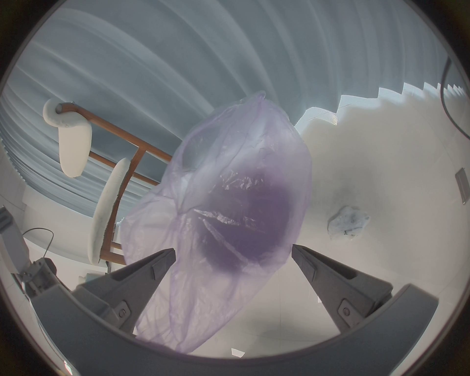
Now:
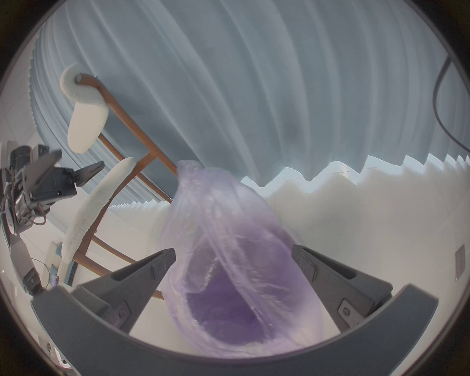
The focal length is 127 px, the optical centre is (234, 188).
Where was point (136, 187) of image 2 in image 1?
[136, 189]
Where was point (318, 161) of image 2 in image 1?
[291, 110]
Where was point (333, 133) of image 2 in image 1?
[298, 80]
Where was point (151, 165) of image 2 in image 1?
[144, 160]
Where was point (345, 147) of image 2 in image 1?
[314, 92]
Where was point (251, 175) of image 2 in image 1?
[234, 141]
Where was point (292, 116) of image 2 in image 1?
[253, 75]
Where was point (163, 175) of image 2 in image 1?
[158, 167]
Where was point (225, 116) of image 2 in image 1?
[194, 94]
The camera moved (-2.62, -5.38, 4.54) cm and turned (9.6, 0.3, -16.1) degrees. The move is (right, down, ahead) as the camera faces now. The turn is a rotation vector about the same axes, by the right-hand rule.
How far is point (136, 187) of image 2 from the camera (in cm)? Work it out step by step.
In image 1: (136, 189)
Lens distortion: too large to triangulate
Depth ≈ 84.9 cm
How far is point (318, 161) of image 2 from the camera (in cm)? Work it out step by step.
In image 1: (291, 110)
Lens distortion: too large to triangulate
Depth ≈ 40.6 cm
